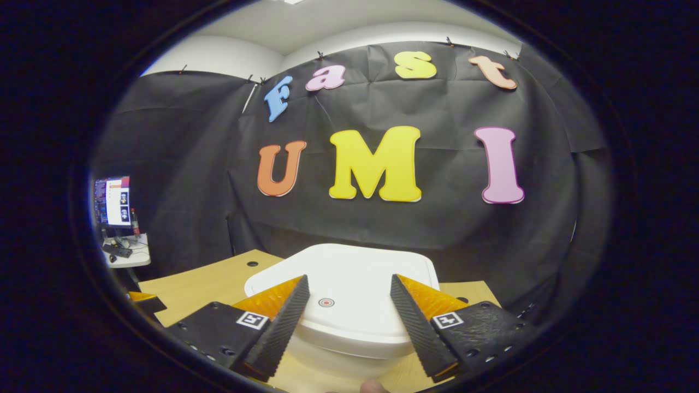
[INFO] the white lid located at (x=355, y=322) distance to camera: 11 centimetres
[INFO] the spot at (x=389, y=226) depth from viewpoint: 59 centimetres
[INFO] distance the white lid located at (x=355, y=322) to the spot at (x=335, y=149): 66 centimetres
